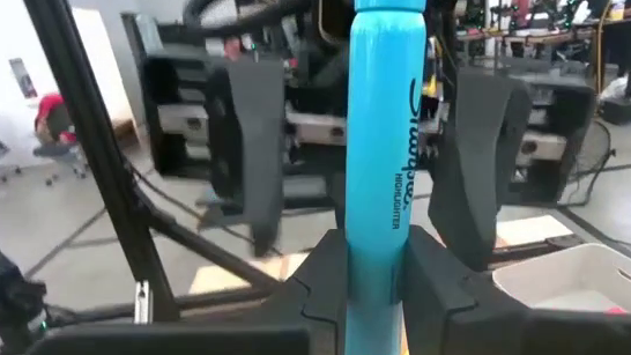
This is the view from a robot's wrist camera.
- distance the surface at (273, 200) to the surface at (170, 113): 8 cm
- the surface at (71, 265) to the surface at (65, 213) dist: 119 cm
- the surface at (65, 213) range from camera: 357 cm
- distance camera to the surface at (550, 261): 54 cm
